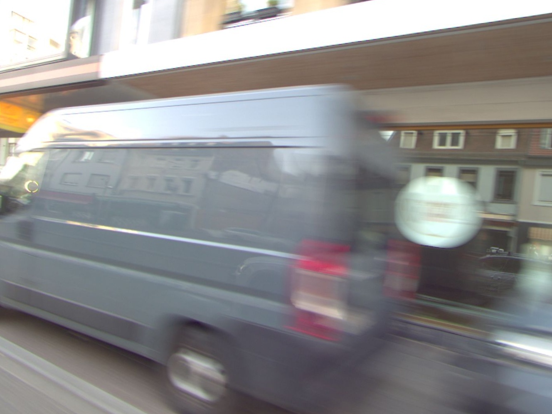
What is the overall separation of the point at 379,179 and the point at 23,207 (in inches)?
141

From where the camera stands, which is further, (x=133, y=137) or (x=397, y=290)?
(x=397, y=290)

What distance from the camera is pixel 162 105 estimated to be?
3.47 meters

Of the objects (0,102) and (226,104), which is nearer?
(226,104)

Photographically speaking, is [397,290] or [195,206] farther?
[397,290]

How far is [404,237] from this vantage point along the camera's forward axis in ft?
13.3

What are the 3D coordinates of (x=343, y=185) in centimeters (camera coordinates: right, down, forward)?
(45, -14, 272)

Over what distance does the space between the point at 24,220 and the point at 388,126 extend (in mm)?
3592

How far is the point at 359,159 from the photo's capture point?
2.98 metres

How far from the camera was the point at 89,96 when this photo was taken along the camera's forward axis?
8927mm

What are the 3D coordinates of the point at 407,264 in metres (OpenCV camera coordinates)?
(1.36, 0.57, 4.15)

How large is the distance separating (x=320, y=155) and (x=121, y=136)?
6.36ft

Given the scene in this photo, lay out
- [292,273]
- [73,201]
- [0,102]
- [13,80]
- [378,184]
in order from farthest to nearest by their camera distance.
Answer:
[0,102]
[13,80]
[73,201]
[378,184]
[292,273]

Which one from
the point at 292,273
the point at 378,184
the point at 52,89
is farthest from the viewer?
the point at 52,89

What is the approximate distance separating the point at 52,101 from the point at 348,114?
907 cm

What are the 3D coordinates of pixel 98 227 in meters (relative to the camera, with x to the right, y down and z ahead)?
(-1.53, 0.18, 3.63)

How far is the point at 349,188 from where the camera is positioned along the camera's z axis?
280 cm

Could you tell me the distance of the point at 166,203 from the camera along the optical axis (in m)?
3.23

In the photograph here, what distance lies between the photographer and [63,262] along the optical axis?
389 cm

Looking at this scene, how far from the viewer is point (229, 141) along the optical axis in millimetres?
2976

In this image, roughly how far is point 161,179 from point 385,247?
1959 mm

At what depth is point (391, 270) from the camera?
375 centimetres

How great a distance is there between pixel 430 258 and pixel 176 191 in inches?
476
